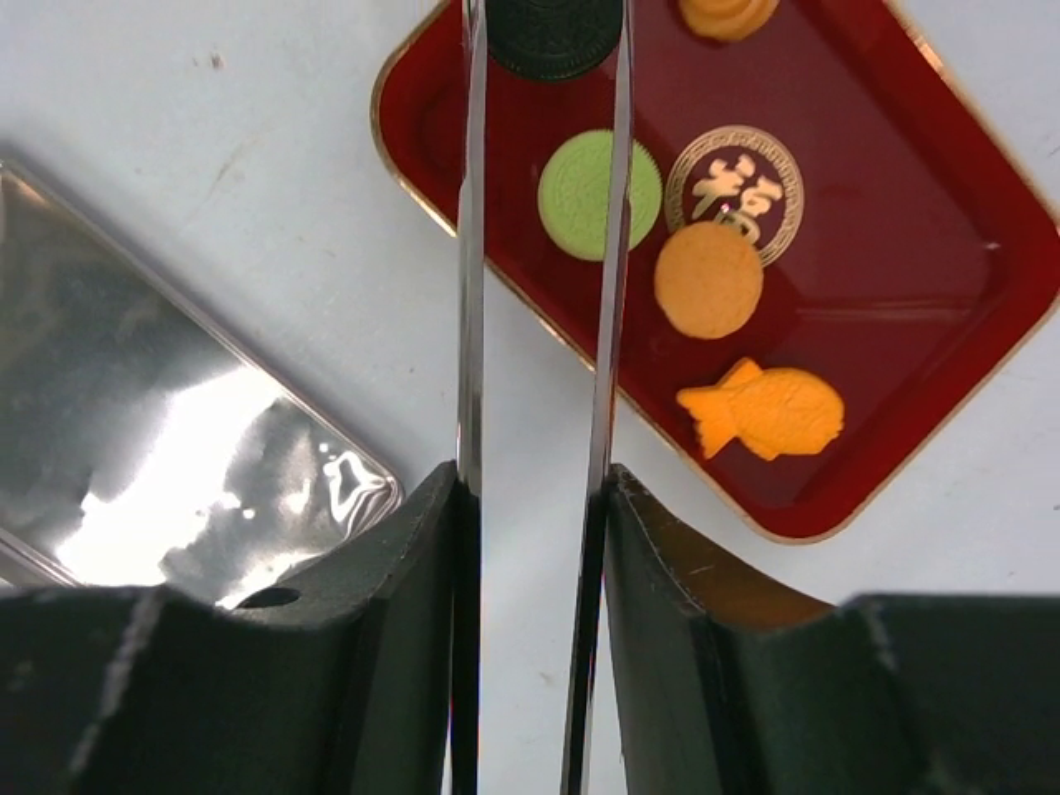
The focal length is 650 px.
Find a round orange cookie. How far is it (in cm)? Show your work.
Position in the image: (708, 269)
Edge pixels: (708, 222), (708, 338)
Span in the image = 338 - 222 = 116 px
Actual span ≈ 4.3 cm
Depth = focal length · actual span / span in the image = 650 · 4.3 / 116 = 24.1 cm
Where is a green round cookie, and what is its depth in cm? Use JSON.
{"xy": [575, 178], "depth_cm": 22.9}
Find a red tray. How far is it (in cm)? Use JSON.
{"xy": [915, 249], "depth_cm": 25.8}
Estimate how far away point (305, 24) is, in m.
0.22
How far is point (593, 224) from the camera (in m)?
0.23
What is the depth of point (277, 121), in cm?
22.7
